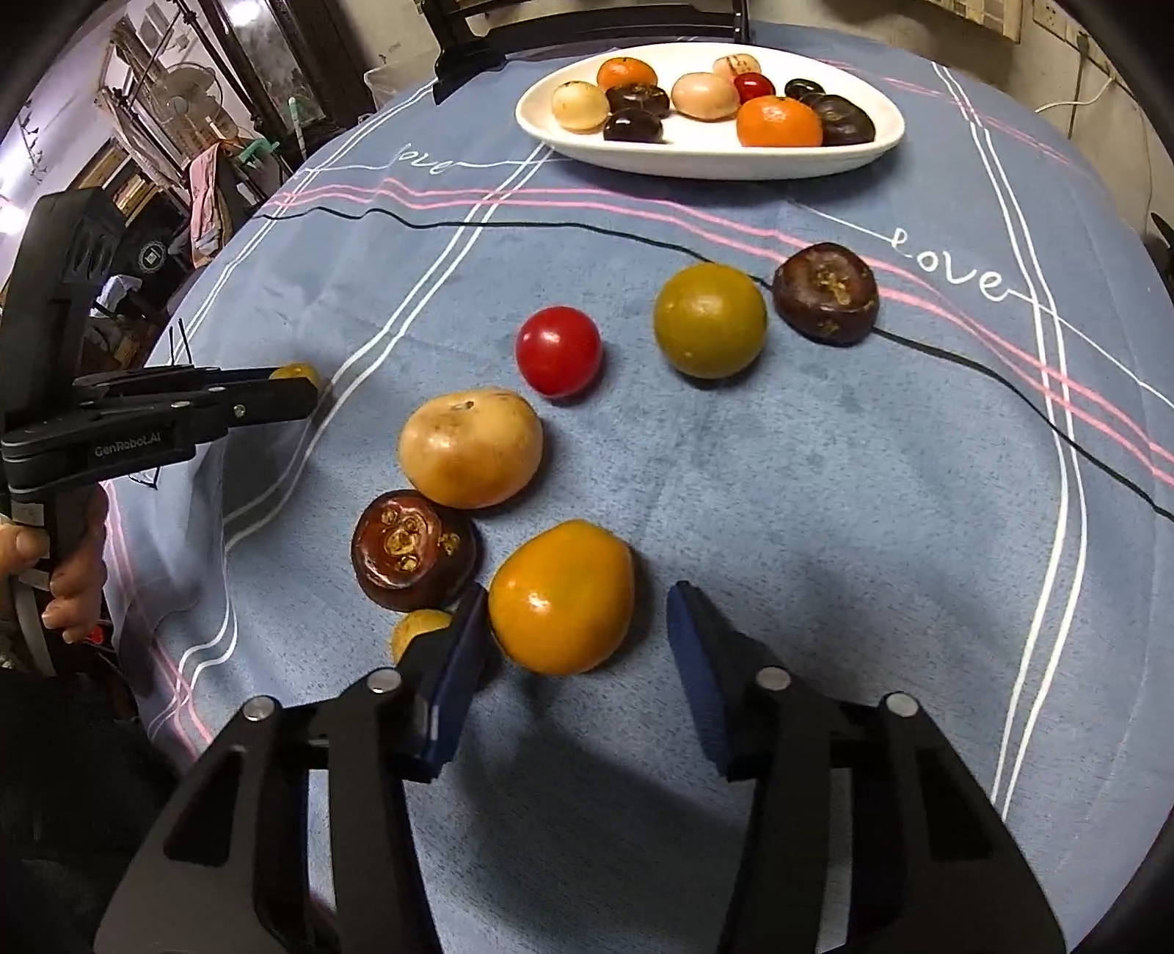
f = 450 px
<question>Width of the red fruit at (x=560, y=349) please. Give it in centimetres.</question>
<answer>2.9 cm</answer>
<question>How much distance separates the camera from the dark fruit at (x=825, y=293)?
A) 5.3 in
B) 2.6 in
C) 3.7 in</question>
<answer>A</answer>
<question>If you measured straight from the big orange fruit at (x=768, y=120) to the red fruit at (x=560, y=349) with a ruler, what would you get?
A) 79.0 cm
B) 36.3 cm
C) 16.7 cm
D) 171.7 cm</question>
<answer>C</answer>
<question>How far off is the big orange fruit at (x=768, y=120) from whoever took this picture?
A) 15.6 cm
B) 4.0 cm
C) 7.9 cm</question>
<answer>A</answer>
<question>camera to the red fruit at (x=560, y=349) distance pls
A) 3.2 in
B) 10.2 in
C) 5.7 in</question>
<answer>C</answer>
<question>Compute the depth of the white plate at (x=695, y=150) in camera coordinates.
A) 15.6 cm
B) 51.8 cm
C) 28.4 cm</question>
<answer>A</answer>
